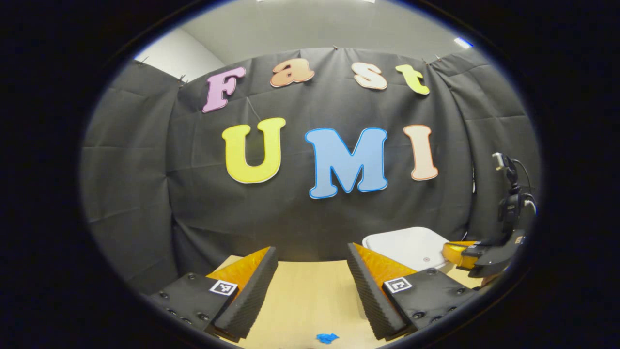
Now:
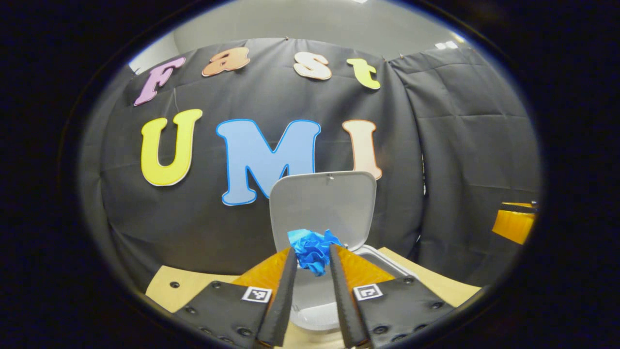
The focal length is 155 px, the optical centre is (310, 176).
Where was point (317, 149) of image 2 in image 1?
[385, 152]
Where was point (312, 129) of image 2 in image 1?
[381, 135]
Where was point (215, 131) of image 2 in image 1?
[303, 138]
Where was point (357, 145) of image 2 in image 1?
[416, 148]
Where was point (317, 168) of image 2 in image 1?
[385, 168]
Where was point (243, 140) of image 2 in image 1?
[328, 146]
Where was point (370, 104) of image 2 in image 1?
[423, 109]
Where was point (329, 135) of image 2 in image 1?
[393, 139]
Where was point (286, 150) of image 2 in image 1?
[361, 154]
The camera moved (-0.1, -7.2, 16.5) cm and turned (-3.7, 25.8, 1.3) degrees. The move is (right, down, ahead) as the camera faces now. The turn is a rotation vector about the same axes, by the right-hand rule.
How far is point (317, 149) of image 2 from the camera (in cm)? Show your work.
Same point in image 1: (385, 152)
Lens distortion: too large to triangulate
Estimated depth ≈ 60.9 cm
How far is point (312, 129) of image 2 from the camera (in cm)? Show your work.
Same point in image 1: (381, 135)
Lens distortion: too large to triangulate
Estimated depth ≈ 60.0 cm
